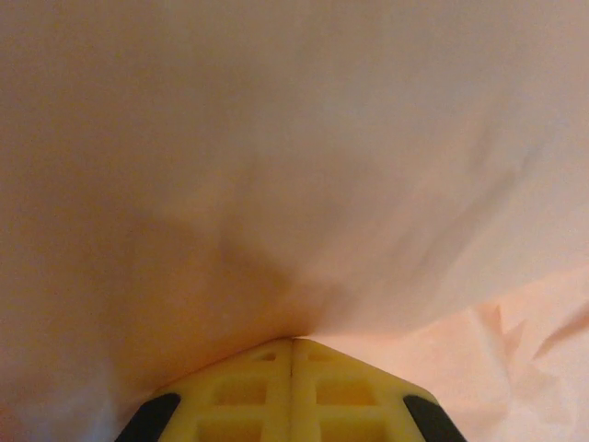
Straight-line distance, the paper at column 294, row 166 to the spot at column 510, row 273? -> 8.5 centimeters.
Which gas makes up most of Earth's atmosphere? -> Nitrogen
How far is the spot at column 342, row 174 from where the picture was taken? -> 7.0 centimeters.
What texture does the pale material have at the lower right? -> It looks wrinkled and creased there.
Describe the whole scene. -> A thin, pale pinkish-beige material, possibly paper or cloth, fills almost the entire view. Yellow ribbed gripper fingers with dark parts at their sides reach in from the bottom and meet at the tip. The lighting is warm, with a soft shadow above the fingers and creases at the lower right.
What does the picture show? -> A close-up of a pale, peach-toned, paper-like sheet with yellow gripper fingers at the bottom edge.
